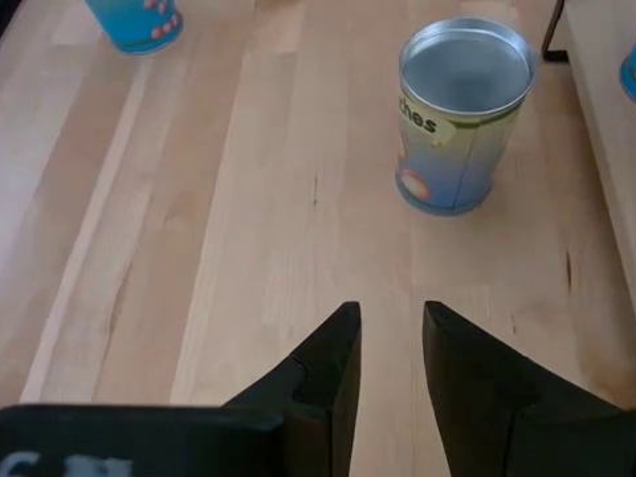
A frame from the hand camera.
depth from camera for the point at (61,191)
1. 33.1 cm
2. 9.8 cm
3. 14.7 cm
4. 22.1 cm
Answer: 1
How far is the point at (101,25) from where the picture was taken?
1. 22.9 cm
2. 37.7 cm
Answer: 2
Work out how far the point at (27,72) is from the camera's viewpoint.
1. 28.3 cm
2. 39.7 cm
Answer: 2
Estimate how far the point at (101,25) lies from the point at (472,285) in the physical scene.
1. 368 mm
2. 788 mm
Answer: 1
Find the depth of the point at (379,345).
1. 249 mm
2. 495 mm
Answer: 1
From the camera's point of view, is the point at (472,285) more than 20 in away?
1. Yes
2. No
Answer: 2
